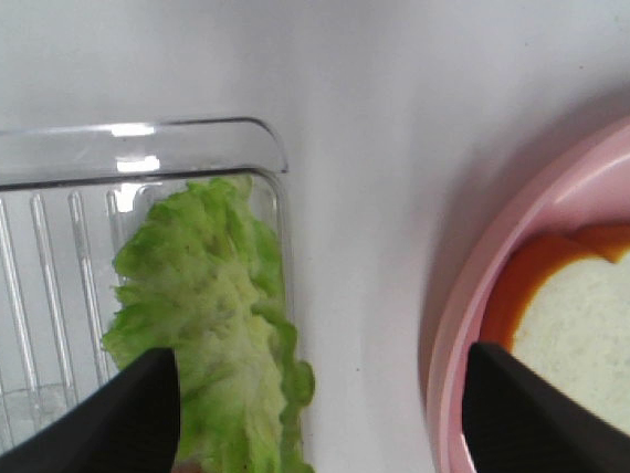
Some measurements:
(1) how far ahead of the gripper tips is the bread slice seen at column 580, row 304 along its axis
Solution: 0.062 m
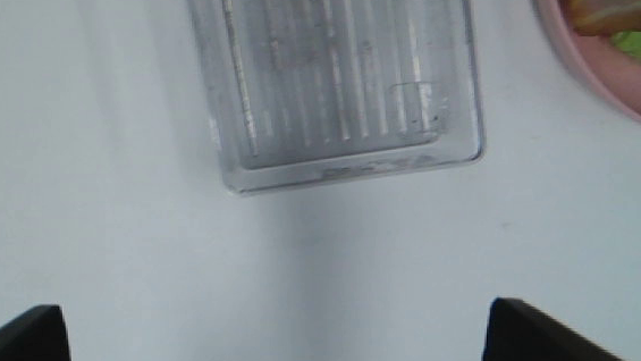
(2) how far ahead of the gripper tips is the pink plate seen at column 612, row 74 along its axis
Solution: 0.207 m
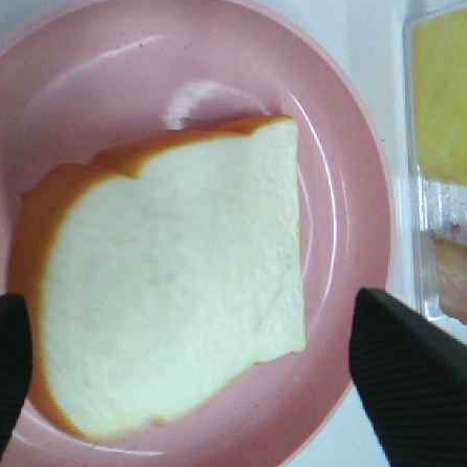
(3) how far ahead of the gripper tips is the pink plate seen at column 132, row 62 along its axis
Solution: 0.107 m
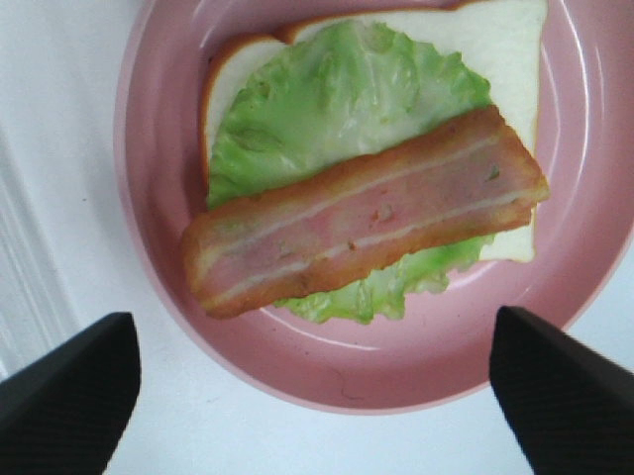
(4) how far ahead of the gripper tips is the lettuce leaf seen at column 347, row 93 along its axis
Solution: 0.067 m
